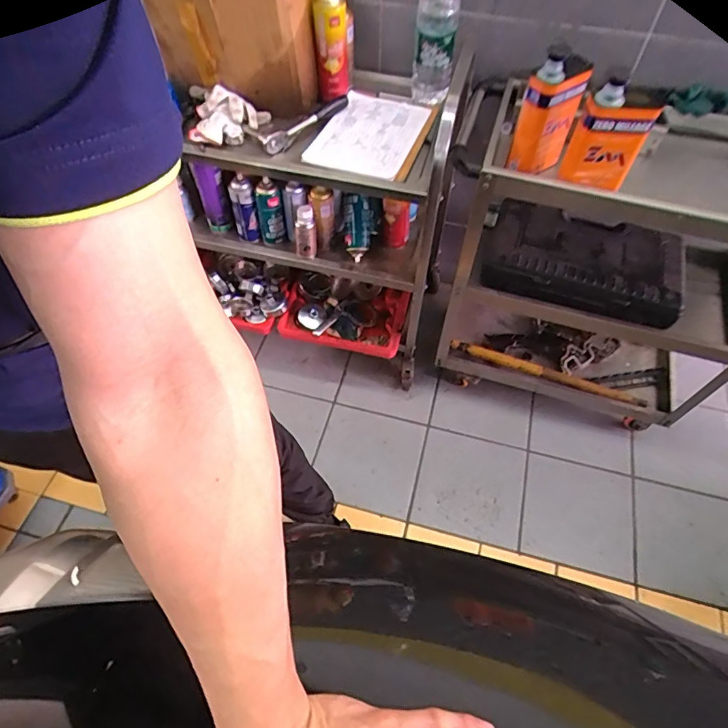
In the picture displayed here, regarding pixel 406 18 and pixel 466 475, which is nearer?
pixel 406 18

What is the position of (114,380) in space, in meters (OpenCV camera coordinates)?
(-0.110, 0.007, 0.215)

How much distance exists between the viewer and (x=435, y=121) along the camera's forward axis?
1.152 meters

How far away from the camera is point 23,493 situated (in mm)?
1392

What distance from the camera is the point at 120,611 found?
481mm

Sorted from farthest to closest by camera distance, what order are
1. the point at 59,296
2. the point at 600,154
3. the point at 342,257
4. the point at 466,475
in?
the point at 466,475 > the point at 342,257 > the point at 600,154 > the point at 59,296

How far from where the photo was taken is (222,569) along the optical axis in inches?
10.38

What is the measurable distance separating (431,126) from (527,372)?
748 millimetres

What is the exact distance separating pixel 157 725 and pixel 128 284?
374 millimetres

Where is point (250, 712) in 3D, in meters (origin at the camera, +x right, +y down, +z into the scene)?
(-0.068, 0.209, 0.293)

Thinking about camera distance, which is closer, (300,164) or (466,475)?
(300,164)

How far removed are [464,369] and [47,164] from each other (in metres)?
1.398

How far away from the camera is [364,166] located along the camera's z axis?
107.5cm

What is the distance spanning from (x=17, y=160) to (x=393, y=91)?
1222mm

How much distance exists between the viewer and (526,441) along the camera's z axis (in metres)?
1.509

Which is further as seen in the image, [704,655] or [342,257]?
[342,257]

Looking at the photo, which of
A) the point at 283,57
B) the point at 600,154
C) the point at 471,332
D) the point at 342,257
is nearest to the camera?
the point at 600,154

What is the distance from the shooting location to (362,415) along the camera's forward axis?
5.115 ft

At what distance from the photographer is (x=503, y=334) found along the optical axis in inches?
64.25

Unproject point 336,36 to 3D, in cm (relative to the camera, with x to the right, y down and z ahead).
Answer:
(-5.9, -71.3, 106.4)

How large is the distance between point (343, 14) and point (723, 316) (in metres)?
1.141

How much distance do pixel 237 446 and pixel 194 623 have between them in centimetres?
10.9

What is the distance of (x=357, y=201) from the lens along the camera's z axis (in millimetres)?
1244
